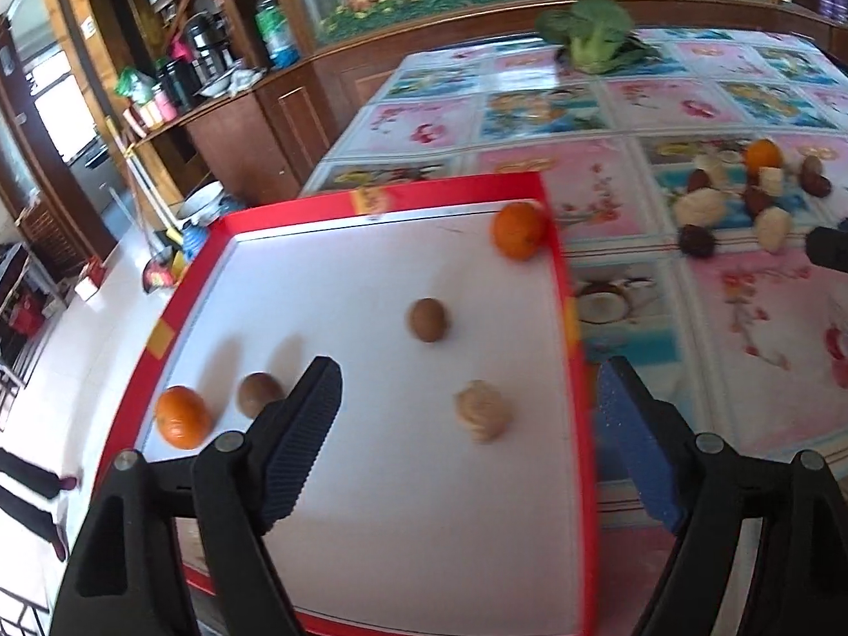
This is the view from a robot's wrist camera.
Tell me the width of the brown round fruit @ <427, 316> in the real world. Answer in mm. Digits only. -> 22
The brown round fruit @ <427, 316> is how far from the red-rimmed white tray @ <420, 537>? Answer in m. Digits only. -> 0.106
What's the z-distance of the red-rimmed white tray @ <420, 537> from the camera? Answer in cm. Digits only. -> 13.2
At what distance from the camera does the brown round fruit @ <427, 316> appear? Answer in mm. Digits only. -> 195
